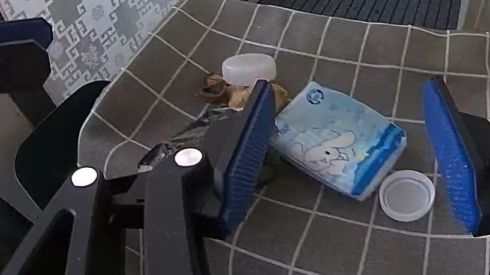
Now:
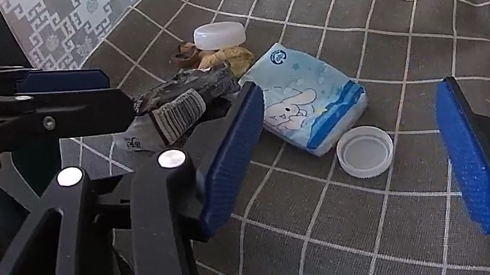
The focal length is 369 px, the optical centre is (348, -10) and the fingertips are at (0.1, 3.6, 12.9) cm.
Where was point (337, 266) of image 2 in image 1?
out of view
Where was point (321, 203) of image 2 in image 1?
[366, 249]
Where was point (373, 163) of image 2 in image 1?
[415, 208]
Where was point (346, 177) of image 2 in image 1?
[389, 221]
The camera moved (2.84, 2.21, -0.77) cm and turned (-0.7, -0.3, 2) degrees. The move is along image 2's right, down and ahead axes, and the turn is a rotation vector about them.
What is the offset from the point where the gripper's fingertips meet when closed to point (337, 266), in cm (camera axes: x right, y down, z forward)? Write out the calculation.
Match in image 1: out of view, so can't triangulate
Estimated depth: about 13.3 cm
Right of the camera: about -0.5 cm
Down from the camera: about 12.6 cm
Offset = (right, down, depth) - fingertips = (-0.5, 12.6, 13.3) - (0.1, 3.6, 12.9) = (-0.6, 9.0, 0.4) cm
If I closed now, would that point be between the fingertips? no
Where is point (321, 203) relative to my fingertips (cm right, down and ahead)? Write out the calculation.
Match in image 1: (366, 249)
Lens distortion: too large to triangulate
Estimated depth: about 16.3 cm
Right of the camera: about -1.4 cm
Down from the camera: about 10.7 cm
Offset = (right, down, depth) - fingertips = (-1.4, 10.7, 16.3) - (0.1, 3.6, 12.9) = (-1.5, 7.1, 3.4) cm
If I closed now, would that point be between the fingertips? no
